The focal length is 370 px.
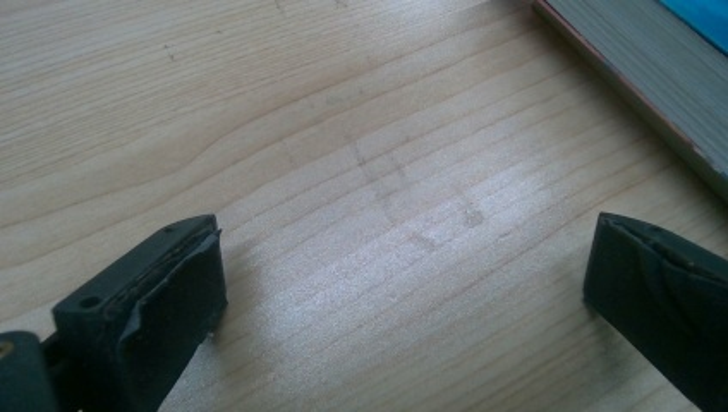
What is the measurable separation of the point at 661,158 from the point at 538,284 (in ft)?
0.190

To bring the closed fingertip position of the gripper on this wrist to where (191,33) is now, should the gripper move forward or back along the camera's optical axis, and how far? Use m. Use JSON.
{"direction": "forward", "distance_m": 0.020}

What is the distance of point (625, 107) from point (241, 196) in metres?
0.124

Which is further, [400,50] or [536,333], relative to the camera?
[400,50]

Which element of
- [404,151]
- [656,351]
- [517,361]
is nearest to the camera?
[656,351]

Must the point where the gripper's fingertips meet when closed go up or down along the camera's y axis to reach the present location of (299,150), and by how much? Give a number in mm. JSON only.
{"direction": "up", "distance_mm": 25}

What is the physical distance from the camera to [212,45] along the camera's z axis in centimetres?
13.1

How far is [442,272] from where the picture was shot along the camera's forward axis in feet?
0.327

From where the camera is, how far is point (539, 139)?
0.115 m

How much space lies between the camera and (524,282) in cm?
9.8

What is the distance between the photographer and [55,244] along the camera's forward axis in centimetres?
10.4

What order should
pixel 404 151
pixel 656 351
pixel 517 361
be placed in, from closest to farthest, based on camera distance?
pixel 656 351, pixel 517 361, pixel 404 151

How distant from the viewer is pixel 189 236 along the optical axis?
0.075 meters

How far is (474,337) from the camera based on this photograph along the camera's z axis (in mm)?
93

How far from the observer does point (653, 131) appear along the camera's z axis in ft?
0.377

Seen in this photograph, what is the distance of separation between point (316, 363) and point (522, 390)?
0.164 ft

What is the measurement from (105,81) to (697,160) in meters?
0.181

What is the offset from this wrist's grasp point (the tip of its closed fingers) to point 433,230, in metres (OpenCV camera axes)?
(0.010, -0.001, -0.009)

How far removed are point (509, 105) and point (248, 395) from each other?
4.44 inches

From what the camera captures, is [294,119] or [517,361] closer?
[517,361]

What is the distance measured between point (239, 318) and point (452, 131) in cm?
8.2

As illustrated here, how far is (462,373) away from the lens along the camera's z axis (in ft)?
0.296

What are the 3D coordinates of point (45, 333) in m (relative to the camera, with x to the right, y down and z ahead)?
(-0.082, 0.033, 0.095)

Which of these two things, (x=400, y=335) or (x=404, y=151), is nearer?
(x=400, y=335)

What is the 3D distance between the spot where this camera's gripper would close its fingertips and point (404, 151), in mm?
24

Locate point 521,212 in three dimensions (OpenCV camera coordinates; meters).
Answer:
(0.045, 0.002, 0.106)

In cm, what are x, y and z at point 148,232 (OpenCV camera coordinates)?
(-6.1, 0.7, 10.5)
